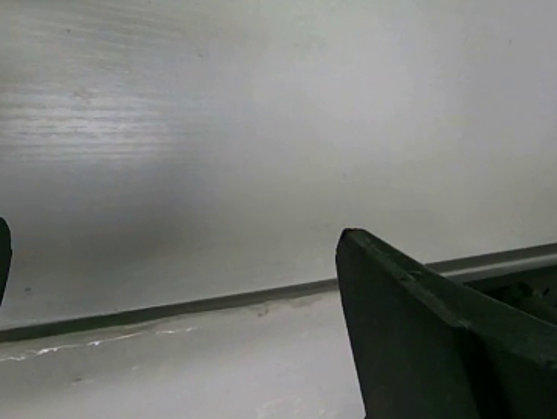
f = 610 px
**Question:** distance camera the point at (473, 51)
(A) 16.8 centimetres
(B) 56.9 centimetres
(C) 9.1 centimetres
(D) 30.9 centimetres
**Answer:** (D)

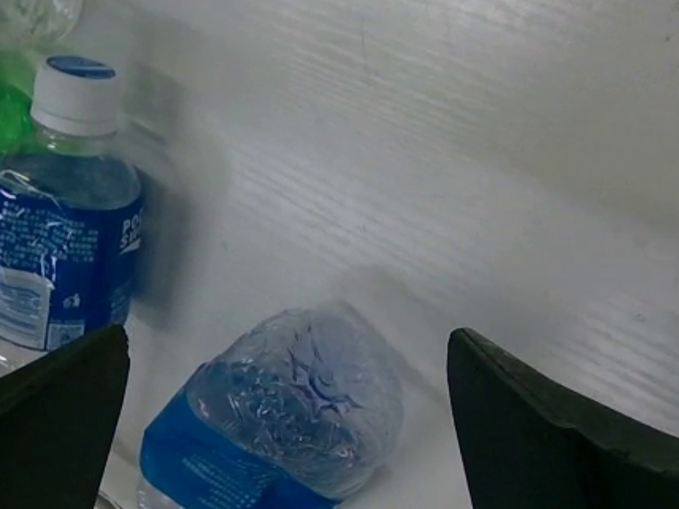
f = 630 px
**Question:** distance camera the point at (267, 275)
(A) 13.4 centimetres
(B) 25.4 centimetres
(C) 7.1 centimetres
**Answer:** (B)

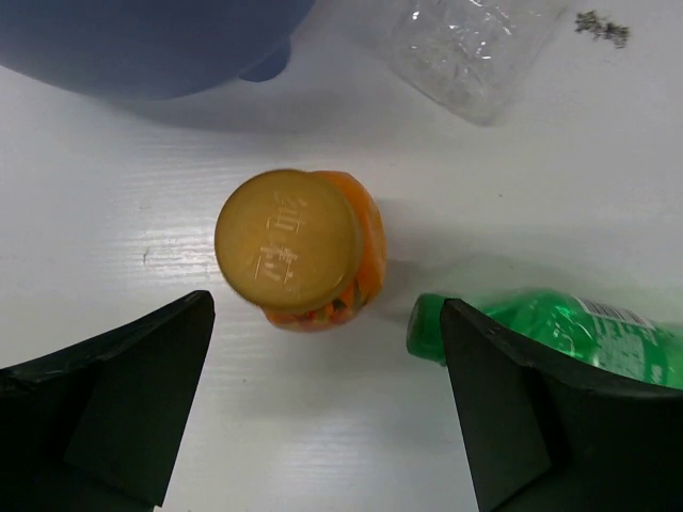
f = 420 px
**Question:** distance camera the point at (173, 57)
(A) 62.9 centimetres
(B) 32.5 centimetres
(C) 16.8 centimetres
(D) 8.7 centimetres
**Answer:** (C)

